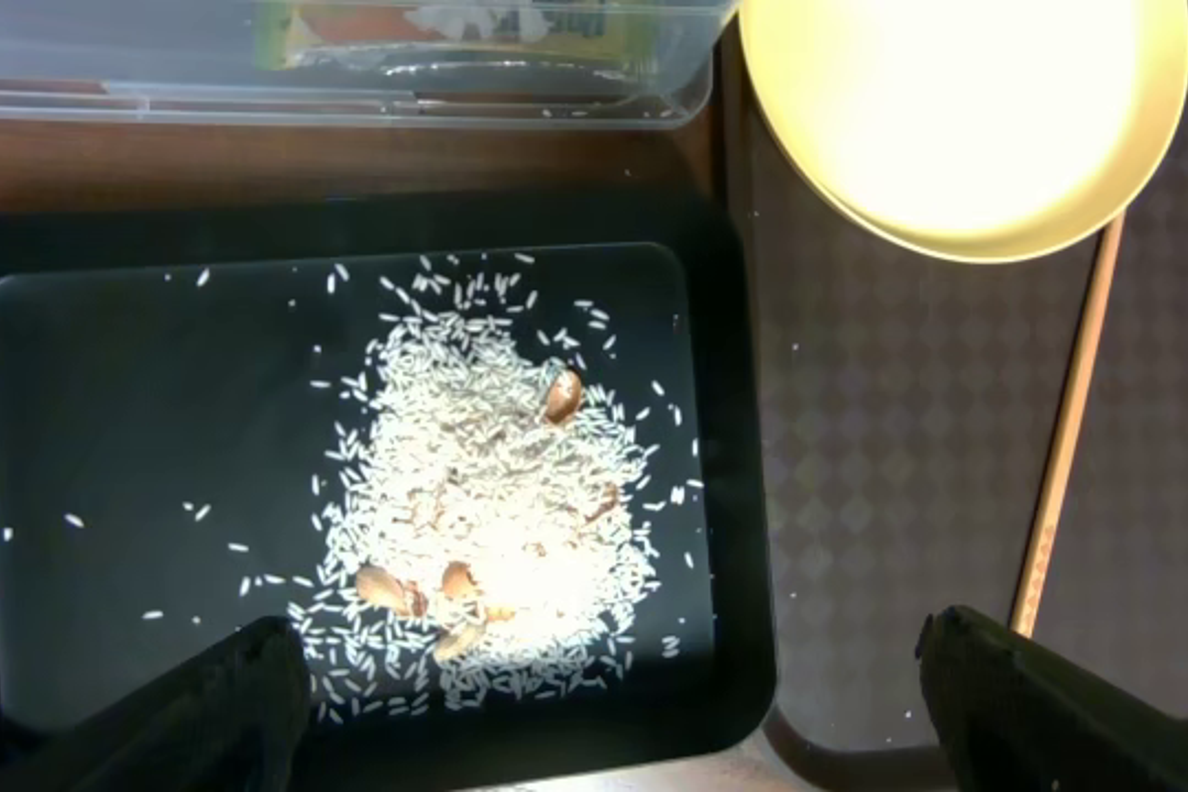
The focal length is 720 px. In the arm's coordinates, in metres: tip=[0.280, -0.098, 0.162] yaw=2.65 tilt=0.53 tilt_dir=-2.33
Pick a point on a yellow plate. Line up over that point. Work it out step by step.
Yellow plate: at (971, 117)
Going straight down, the gripper lands at: (535, 513)
Offset right in the image ≈ 0.174 m
Offset up in the image ≈ 0.158 m
Image right, in the arm's axes = (cos(yaw), sin(yaw)) = (cos(2.65), sin(2.65)) = (-0.882, 0.472)
Image up, in the arm's axes = (-sin(yaw), cos(yaw)) = (-0.472, -0.882)
Move = offset right · image right + offset up · image up = 0.174 · (-0.882, 0.472) + 0.158 · (-0.472, -0.882) = (-0.228, -0.057) m
Goal = tip + move = (0.280, -0.098) + (-0.228, -0.057) = (0.052, -0.155) m
Distance to move = √((-0.228)² + (-0.057)²) = 0.235 m
Lined up already (within 0.02 m)? 0.235 ≥ 0.02, so no
